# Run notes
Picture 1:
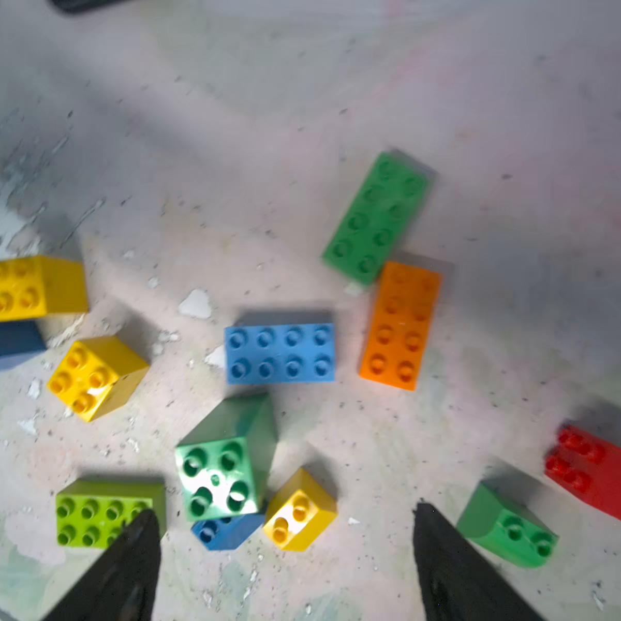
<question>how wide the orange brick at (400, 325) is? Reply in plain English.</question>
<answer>Width-wise, the orange brick at (400, 325) comes in at 33 mm.</answer>
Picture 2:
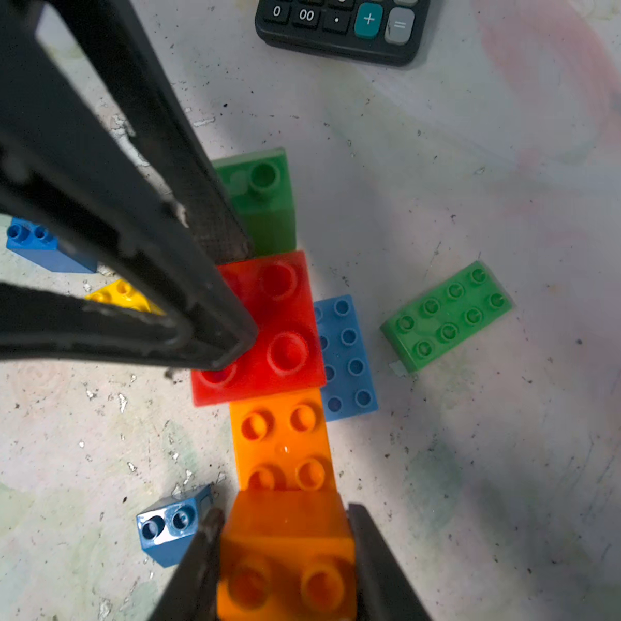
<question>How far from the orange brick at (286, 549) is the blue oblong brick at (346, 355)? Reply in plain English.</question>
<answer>The segment joining the blue oblong brick at (346, 355) and the orange brick at (286, 549) has a length of 132 mm.</answer>
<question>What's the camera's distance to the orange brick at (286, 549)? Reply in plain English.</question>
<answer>The depth of the orange brick at (286, 549) is 76 mm.</answer>
